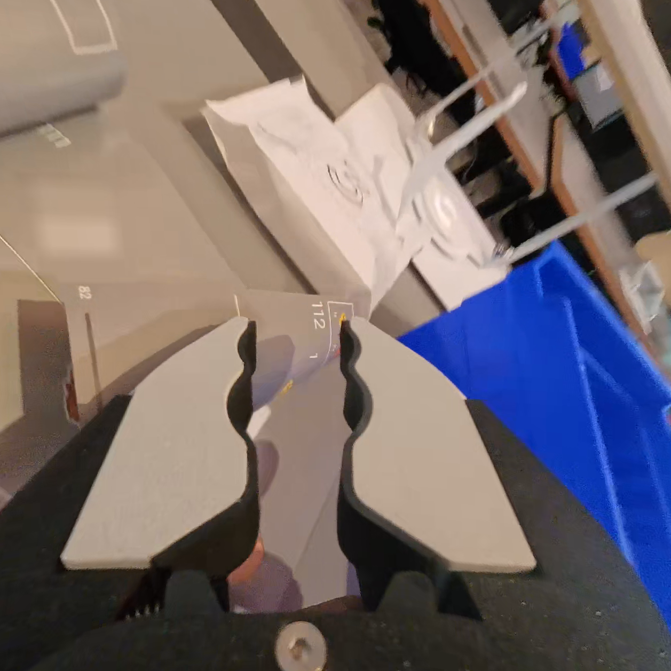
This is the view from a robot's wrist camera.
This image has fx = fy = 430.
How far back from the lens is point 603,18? Around 31cm.
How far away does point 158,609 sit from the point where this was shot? Around 6cm.
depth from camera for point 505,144 Around 147cm.
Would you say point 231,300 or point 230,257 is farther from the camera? Point 230,257.
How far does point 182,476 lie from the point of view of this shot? Around 7cm.
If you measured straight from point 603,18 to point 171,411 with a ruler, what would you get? Around 38cm.
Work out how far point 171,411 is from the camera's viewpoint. Around 9cm.
